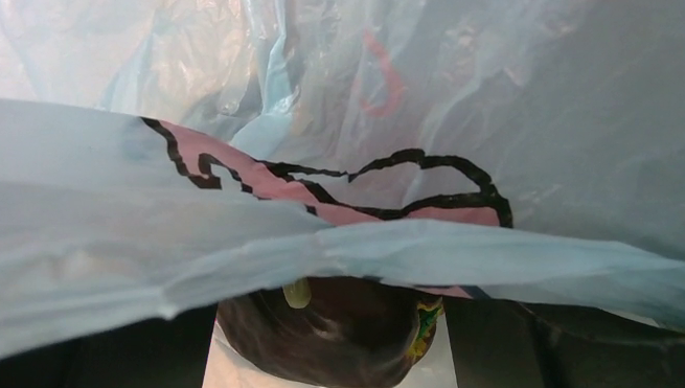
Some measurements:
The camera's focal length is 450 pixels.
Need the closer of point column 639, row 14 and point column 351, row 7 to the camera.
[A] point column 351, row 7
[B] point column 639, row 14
[B]
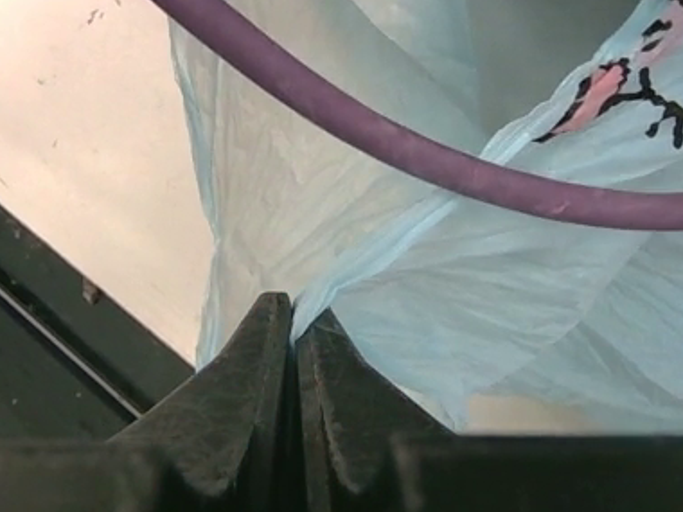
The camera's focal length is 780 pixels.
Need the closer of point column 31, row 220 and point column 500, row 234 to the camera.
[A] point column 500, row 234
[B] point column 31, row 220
[A]
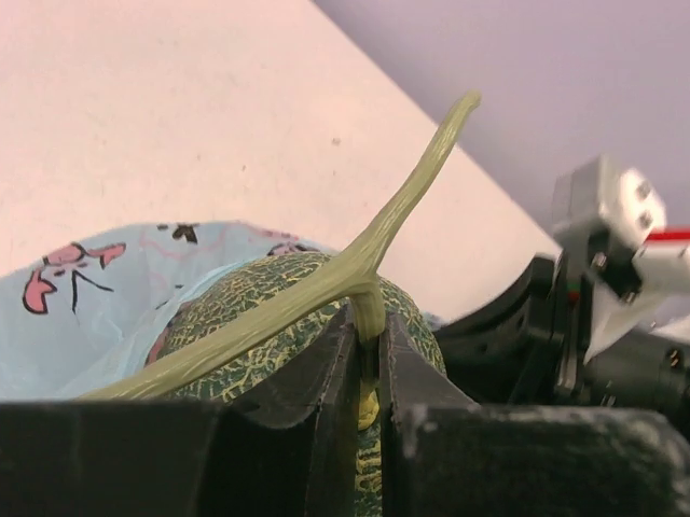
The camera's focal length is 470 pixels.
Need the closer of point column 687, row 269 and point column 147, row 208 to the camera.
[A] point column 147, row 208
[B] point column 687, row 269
[B]
